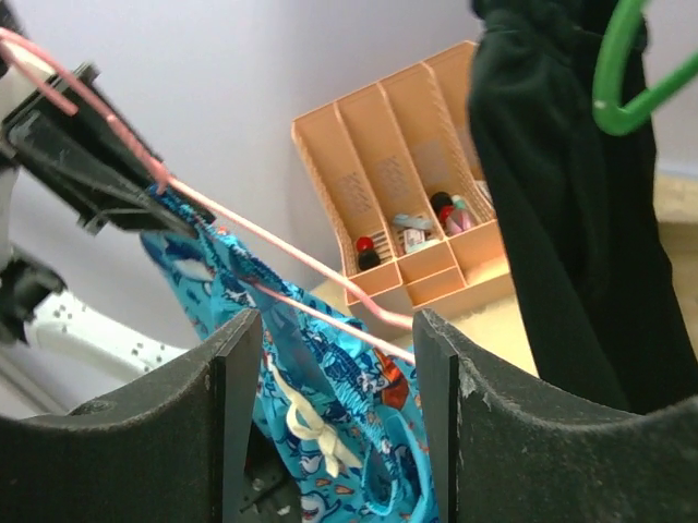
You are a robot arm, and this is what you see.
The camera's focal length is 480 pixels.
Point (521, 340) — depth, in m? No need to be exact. 0.60 meters
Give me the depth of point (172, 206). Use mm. 311 millimeters
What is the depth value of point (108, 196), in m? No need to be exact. 0.32 meters
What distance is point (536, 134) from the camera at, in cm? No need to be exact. 26 centimeters
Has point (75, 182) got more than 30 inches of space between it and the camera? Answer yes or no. no
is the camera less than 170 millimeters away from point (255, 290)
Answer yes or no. no
